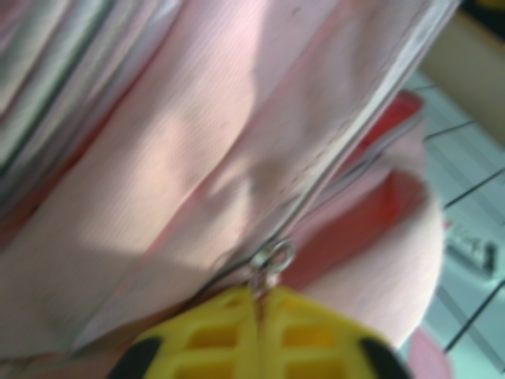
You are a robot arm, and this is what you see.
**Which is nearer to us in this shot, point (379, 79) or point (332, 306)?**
point (379, 79)

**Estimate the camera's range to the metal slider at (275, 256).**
88 mm

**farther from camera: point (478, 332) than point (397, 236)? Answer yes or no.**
yes

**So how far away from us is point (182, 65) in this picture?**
62 mm

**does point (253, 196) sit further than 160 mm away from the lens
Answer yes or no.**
no

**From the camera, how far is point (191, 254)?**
74 mm

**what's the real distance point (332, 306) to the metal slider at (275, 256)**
39 mm

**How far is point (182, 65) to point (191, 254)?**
42 mm

